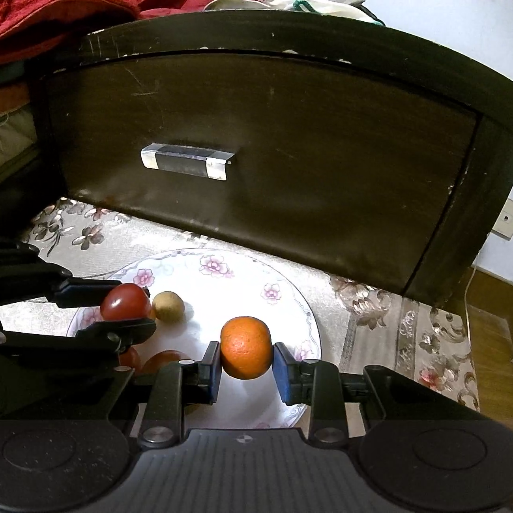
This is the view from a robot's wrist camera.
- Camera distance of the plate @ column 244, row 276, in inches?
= 9.5
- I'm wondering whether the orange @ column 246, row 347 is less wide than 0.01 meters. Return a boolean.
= false
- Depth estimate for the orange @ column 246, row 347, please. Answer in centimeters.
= 13.1
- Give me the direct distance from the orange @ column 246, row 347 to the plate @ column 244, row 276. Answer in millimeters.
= 115
